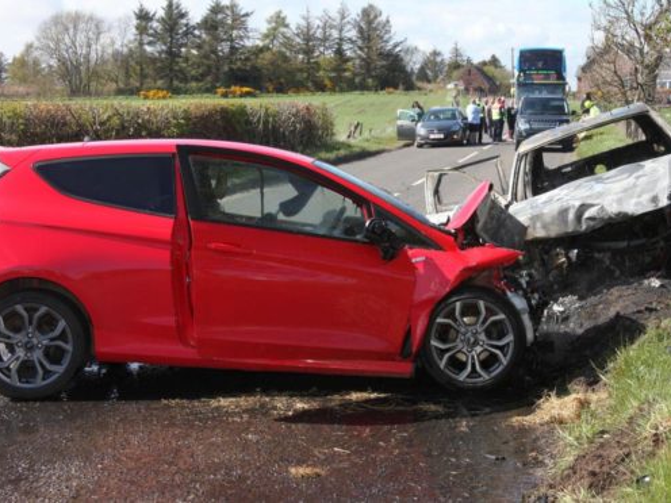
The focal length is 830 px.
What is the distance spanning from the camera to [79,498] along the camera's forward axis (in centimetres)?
381

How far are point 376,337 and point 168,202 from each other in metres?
1.56

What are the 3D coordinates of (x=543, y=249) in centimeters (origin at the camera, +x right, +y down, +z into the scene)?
(180, -2, 715)

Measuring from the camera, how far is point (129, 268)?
5145 millimetres

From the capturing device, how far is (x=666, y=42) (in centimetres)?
769

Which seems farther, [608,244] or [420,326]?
[608,244]

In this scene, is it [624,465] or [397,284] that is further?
[397,284]

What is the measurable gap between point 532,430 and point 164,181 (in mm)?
2705

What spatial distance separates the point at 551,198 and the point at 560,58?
3601 cm

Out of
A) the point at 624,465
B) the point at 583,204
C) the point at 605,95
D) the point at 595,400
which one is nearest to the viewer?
the point at 624,465

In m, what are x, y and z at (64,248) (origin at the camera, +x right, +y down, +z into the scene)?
(-1.67, -0.02, 5.18)

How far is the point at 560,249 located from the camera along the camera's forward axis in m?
7.15

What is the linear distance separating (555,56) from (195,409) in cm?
3900

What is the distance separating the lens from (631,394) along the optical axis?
14.9 ft

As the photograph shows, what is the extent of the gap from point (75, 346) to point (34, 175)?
113 centimetres

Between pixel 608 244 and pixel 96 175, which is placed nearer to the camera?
pixel 96 175

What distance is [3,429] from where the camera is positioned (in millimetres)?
4754

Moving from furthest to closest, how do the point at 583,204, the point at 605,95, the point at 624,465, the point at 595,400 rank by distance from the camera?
the point at 605,95 → the point at 583,204 → the point at 595,400 → the point at 624,465

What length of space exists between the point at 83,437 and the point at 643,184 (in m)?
4.96

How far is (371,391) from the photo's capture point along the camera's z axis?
536 cm

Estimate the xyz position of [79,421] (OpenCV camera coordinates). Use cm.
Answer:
(-149, 99, 487)

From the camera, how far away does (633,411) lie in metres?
4.25

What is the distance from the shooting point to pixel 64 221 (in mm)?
5217
